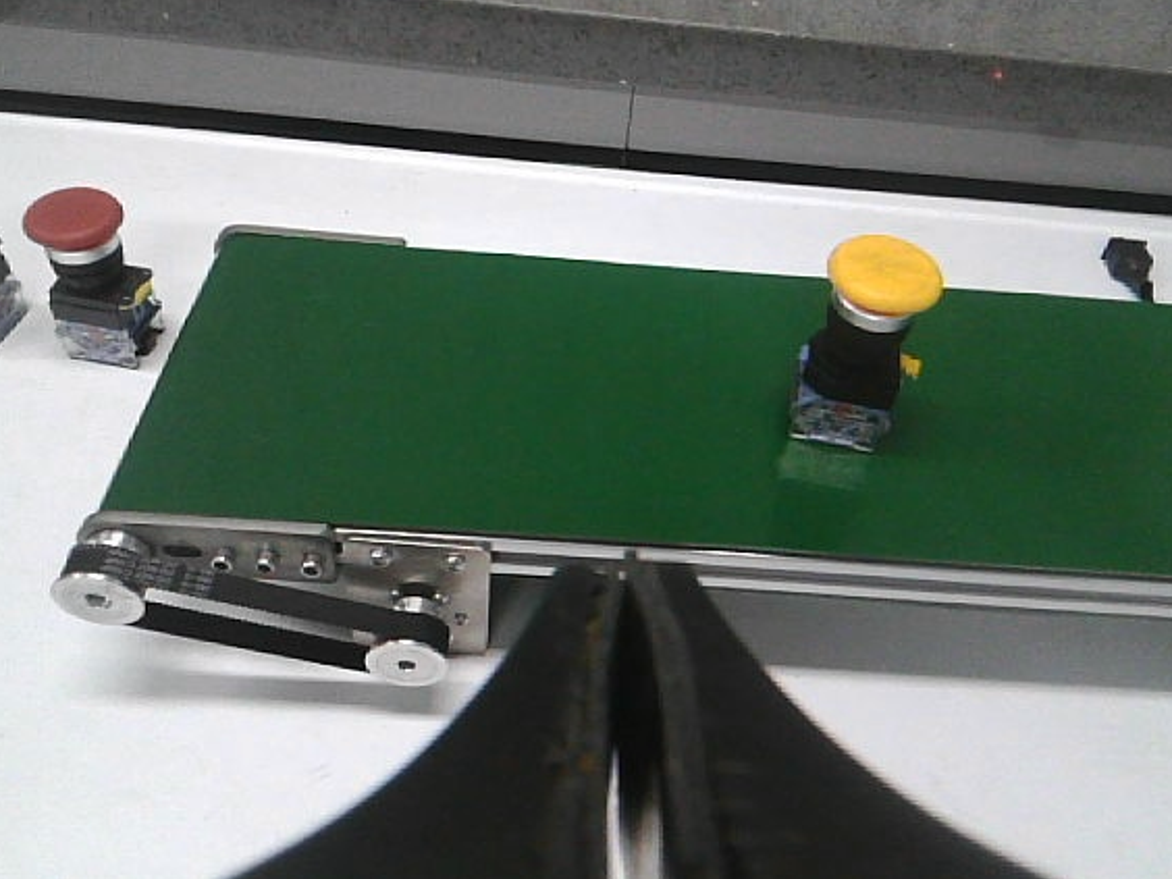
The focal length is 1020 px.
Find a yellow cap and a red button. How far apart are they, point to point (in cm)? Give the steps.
Yellow cap: at (884, 275), depth ≈ 33.7 cm
Red button: at (75, 219), depth ≈ 41.7 cm
Offset in the image plane ≈ 31.0 cm
Depth offset = 41.7 - 33.7 = 8.0 cm
Total distance = √(offset in the image plane² + depth offset²) = √(31.0² + 8.0²) = 32.0 cm
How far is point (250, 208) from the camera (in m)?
0.554
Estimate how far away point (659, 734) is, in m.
0.083
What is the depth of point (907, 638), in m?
0.407
